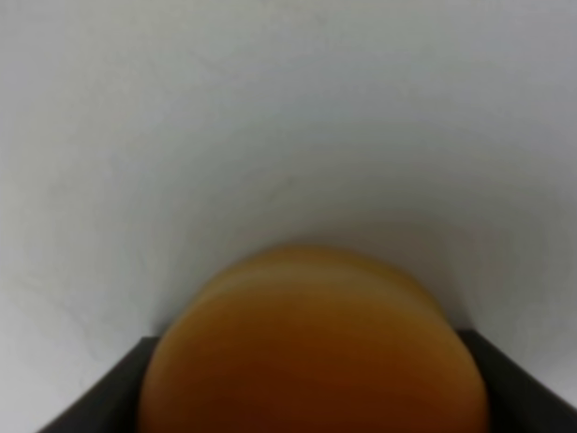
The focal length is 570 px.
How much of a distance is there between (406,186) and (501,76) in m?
0.026

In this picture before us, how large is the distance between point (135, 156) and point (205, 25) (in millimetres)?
28

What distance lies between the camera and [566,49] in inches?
3.98

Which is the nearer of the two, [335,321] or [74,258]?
[335,321]

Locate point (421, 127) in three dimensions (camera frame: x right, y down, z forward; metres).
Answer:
(0.025, -0.017, 0.107)

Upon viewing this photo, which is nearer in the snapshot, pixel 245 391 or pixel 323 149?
pixel 245 391

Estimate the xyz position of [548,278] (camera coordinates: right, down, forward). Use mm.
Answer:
(54, 13, 118)

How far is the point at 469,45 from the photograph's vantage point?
0.332 feet

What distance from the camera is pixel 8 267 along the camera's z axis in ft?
0.390

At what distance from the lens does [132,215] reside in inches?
4.49

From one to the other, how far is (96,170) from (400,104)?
5.9cm

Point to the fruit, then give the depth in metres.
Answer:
[310, 367], 0.088 metres

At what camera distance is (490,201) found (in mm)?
112

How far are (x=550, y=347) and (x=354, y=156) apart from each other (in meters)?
0.061

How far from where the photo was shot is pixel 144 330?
0.408 feet

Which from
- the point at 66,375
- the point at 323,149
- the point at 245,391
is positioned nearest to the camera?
the point at 245,391

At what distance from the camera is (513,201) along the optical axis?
11.2cm

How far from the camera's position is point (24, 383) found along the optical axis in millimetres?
131
